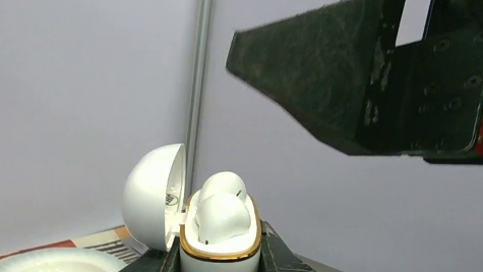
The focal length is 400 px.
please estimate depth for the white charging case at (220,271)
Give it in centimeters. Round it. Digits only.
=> 10
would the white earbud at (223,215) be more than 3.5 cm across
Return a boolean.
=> false
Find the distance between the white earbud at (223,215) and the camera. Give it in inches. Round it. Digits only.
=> 4
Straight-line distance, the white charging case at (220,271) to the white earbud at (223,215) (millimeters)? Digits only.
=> 15
